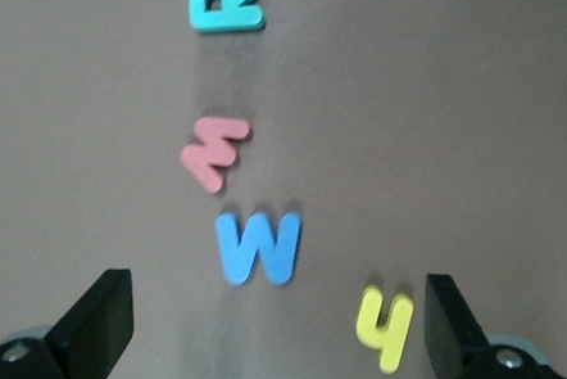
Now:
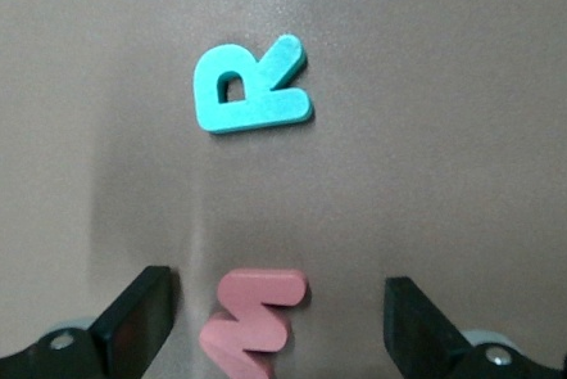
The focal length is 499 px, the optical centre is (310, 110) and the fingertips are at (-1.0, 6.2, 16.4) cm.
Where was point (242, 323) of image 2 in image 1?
[208, 148]
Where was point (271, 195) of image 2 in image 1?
[233, 74]
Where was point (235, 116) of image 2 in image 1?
[214, 20]
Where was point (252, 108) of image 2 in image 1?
[225, 16]
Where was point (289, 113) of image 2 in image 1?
[248, 21]
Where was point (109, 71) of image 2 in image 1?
out of view
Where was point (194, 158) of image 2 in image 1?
[186, 46]
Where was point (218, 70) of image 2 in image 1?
out of view
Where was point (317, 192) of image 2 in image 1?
[264, 74]
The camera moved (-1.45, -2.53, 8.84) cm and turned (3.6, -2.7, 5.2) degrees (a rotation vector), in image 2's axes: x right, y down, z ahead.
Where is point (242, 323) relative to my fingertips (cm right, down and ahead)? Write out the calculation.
Match in image 1: (208, 148)
Lens distortion: small
Corrected for the turn = (208, 148) rotated by (-3.6, 2.7, -5.2) degrees = (237, 187)
Shift in y = 187 - 323 = -136 px
Pixels from centre = 187 - 110 = 77 px
Depth = (focal length × move down - pixels from centre × move ahead) / shift = (499 × (-2.53) - 77 × 8.84) / (-136) = (-1262.47 - 680.68) / (-136) = -1943.15 / (-136) = 14.3 cm
Right of the camera = (x - centre x) × depth / focal length = (242 - 310) × 14.3 / 499 = -1.9 cm
Down from the camera = (y - centre y) × depth / focal length = (323 - 110) × 14.3 / 499 = 6.1 cm
From the fingertips = (right, down, depth) - fingertips = (-1.9, 6.1, 14.3) - (-1.0, 6.2, 16.4) = (-0.9, -0.1, -2.1) cm
Between the fingers? yes
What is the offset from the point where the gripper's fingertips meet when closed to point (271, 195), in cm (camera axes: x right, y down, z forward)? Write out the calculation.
Match in image 1: (233, 74)
Lens distortion: small
Corrected for the turn = (233, 74) rotated by (-3.6, 2.7, -5.2) degrees = (256, 112)
Shift in y = 112 - 195 = -83 px
Pixels from centre = 112 - 110 = 2 px
Depth = (focal length × move down - pixels from centre × move ahead) / shift = (499 × (-2.53) - 2 × 8.84) / (-83) = (-1262.47 - 17.68) / (-83) = -1280.15 / (-83) = 15.4 cm
Right of the camera = (x - centre x) × depth / focal length = (271 - 310) × 15.4 / 499 = -1.2 cm
Down from the camera = (y - centre y) × depth / focal length = (195 - 110) × 15.4 / 499 = 2.6 cm
From the fingertips = (right, down, depth) - fingertips = (-1.2, 2.6, 15.4) - (-1.0, 6.2, 16.4) = (-0.2, -3.6, -1.0) cm
Between the fingers? no
